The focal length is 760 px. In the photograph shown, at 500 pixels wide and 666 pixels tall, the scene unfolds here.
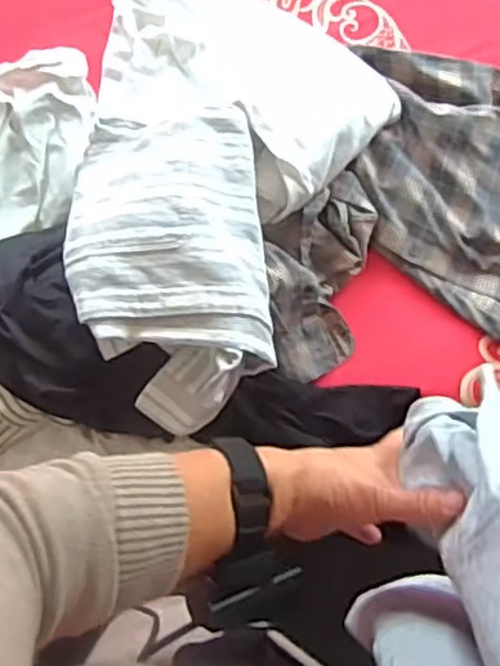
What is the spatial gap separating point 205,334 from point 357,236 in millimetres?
242

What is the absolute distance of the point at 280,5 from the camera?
39.54 inches

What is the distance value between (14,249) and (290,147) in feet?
1.11

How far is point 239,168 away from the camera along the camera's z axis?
2.721ft

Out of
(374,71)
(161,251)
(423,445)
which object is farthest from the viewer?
(374,71)

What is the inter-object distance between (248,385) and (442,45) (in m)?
0.51

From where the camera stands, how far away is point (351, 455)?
1.745ft

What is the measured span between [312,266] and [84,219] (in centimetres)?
27.4

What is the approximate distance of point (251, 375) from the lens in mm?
845

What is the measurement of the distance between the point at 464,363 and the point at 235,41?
0.49 metres

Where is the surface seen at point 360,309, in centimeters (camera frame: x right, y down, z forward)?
(12.7, -3.0, 91.6)

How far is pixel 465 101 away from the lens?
3.122ft

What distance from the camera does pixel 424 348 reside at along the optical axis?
911mm

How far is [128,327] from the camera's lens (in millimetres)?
771

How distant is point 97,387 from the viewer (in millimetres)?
796

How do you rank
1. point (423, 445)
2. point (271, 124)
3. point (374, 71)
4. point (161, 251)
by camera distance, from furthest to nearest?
point (374, 71) → point (271, 124) → point (161, 251) → point (423, 445)

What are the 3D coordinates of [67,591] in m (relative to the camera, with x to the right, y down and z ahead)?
(-0.095, 0.133, 0.401)

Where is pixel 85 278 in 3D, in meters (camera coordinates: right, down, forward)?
(-0.168, -0.056, 0.765)

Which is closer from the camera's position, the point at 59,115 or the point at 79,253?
the point at 79,253

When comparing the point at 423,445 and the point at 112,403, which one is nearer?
the point at 423,445

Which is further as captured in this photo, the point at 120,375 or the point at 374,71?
the point at 374,71

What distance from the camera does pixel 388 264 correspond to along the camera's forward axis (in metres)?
0.92

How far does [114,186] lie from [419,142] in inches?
14.89
